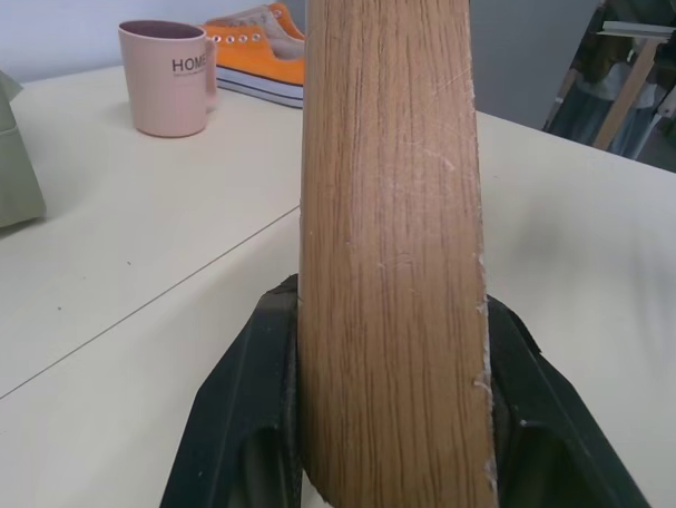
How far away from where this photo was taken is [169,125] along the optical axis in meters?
0.40

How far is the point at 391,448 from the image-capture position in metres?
0.06

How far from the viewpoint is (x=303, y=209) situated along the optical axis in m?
0.07

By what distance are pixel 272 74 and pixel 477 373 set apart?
519 millimetres

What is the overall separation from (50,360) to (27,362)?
10 mm

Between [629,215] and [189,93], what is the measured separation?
438 mm

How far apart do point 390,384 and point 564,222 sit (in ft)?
1.29

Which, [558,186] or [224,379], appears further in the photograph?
[558,186]

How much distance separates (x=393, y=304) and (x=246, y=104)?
504 millimetres

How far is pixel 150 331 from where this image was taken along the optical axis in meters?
0.23

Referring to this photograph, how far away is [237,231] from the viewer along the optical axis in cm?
31.1

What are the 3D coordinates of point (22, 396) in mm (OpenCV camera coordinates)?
(-142, 64, 193)

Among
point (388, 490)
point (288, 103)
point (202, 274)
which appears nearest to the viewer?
point (388, 490)

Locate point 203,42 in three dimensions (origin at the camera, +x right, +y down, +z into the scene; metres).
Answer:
(-0.116, -0.182, 0.374)

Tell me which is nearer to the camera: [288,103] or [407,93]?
[407,93]

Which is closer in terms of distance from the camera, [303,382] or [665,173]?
[303,382]

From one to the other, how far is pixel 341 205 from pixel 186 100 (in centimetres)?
37.5

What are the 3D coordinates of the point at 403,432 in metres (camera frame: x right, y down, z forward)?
(0.009, 0.026, 0.063)

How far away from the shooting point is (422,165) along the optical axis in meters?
0.07

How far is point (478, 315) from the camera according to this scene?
64 millimetres

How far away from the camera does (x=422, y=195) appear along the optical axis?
6.8cm

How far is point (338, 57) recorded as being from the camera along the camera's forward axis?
0.251 ft

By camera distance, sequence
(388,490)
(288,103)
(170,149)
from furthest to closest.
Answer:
1. (288,103)
2. (170,149)
3. (388,490)
